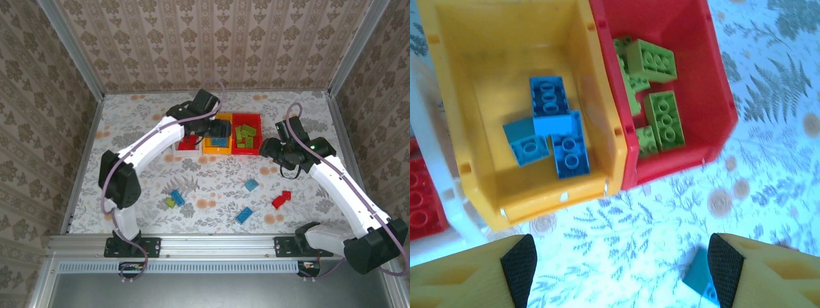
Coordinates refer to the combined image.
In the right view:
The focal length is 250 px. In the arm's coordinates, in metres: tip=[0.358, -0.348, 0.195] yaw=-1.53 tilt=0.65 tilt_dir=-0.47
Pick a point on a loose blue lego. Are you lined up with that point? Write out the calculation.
Loose blue lego: pixel (701, 276)
Going straight down, the gripper lands at: (566, 207)
Gap right in the picture: about 0.160 m
Gap up in the picture: about -0.090 m
Picture right, in the arm's axes = (cos(yaw), sin(yaw)) = (cos(-1.53), sin(-1.53)) = (0.041, -0.999)
Picture up, in the arm's axes = (-sin(yaw), cos(yaw)) = (0.999, 0.041)
Move = gap right * picture right + gap up * picture up = 0.160 * (0.041, -0.999) + (-0.090) * (0.999, 0.041) = (-0.083, -0.164) m
Goal = tip + move = (0.358, -0.348) + (-0.083, -0.164) = (0.275, -0.512) m
Length of the move = sqrt((-0.083)^2 + (-0.164)^2) = 0.184 m
Lined up (within 0.02 m)? 0.184 >= 0.02, so no
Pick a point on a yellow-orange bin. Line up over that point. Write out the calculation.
Yellow-orange bin: pixel (474, 38)
Going straight down, the gripper lands at: (566, 207)
Gap right in the picture: about -0.081 m
Gap up in the picture: about 0.147 m
Picture right, in the arm's axes = (cos(yaw), sin(yaw)) = (cos(-1.53), sin(-1.53)) = (0.041, -0.999)
Picture up, in the arm's axes = (-sin(yaw), cos(yaw)) = (0.999, 0.041)
Move = gap right * picture right + gap up * picture up = -0.081 * (0.041, -0.999) + 0.147 * (0.999, 0.041) = (0.144, 0.087) m
Goal = tip + move = (0.358, -0.348) + (0.144, 0.087) = (0.502, -0.261) m
Length of the move = sqrt(0.144^2 + 0.087^2) = 0.168 m
Lined up before moving (within 0.02 m)? 0.168 >= 0.02, so no
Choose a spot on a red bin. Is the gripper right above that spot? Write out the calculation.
Red bin: pixel (692, 26)
Going straight down, the gripper lands at: (566, 207)
Gap right in the picture: about 0.125 m
Gap up in the picture: about 0.184 m
Picture right, in the arm's axes = (cos(yaw), sin(yaw)) = (cos(-1.53), sin(-1.53)) = (0.041, -0.999)
Picture up, in the arm's axes = (-sin(yaw), cos(yaw)) = (0.999, 0.041)
Move = gap right * picture right + gap up * picture up = 0.125 * (0.041, -0.999) + 0.184 * (0.999, 0.041) = (0.189, -0.117) m
Goal = tip + move = (0.358, -0.348) + (0.189, -0.117) = (0.547, -0.465) m
Length of the move = sqrt(0.189^2 + (-0.117)^2) = 0.222 m
Lined up (within 0.02 m)? 0.222 >= 0.02, so no
